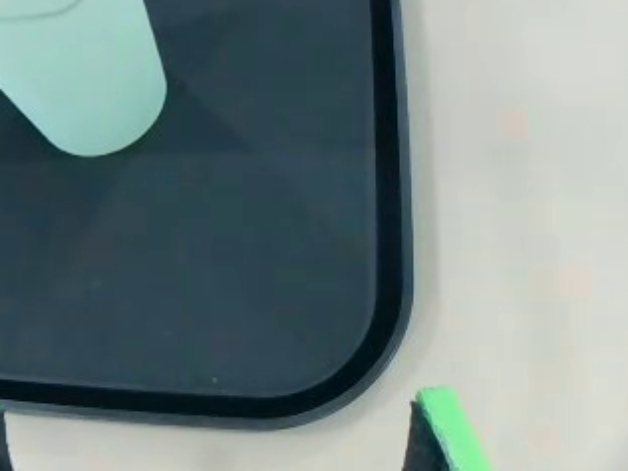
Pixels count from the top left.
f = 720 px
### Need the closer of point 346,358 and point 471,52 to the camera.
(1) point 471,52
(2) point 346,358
(2)

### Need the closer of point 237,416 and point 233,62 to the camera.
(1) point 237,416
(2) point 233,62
(1)

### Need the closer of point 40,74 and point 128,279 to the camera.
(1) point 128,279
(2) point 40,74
(2)

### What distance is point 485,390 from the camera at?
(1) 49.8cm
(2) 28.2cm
(2)

